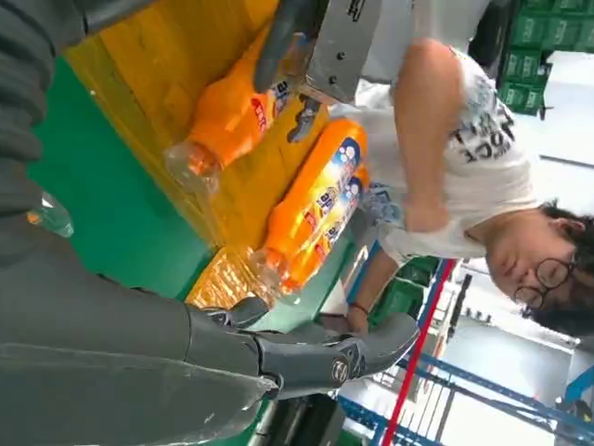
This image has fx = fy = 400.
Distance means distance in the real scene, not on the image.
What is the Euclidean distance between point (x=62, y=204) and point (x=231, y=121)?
16.7 centimetres
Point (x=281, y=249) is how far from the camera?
59.9 centimetres
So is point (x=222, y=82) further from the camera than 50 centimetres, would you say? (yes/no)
no
